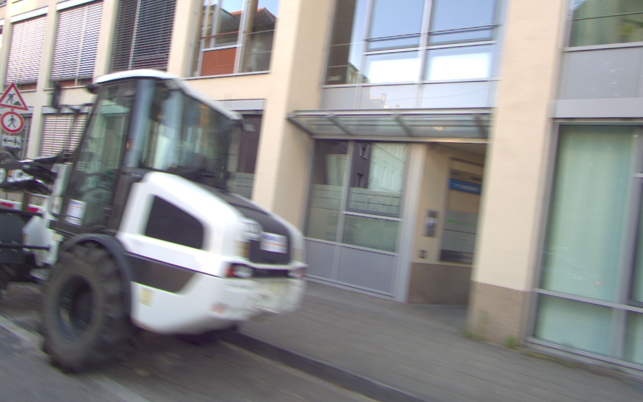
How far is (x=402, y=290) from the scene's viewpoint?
24.9 ft

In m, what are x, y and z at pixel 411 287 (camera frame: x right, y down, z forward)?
(1.66, 1.54, 7.60)

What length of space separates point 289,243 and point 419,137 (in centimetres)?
454

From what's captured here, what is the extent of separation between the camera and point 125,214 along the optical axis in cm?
321

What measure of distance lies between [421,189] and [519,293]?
260 centimetres

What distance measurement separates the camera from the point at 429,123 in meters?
7.43

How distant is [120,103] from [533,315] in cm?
571

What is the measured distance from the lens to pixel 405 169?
7.86 m

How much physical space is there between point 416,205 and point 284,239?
4.50 m

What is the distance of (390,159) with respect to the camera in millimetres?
7965

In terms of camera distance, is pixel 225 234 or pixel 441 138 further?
pixel 441 138

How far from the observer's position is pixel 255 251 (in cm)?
322

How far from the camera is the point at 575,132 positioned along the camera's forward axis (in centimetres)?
590

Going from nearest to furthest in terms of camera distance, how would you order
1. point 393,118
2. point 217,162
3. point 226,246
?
1. point 226,246
2. point 217,162
3. point 393,118

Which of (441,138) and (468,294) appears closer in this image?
(441,138)

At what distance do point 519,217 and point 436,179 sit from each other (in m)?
2.21

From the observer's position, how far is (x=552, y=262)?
6.11 meters

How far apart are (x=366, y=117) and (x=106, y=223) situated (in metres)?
5.20

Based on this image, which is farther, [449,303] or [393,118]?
[449,303]

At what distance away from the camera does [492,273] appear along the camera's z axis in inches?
230

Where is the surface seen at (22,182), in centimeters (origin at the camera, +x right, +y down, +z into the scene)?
(-362, -22, 472)

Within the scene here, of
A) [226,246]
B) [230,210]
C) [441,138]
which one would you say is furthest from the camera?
[441,138]

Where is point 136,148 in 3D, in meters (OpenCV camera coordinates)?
(-1.56, -0.43, 3.34)
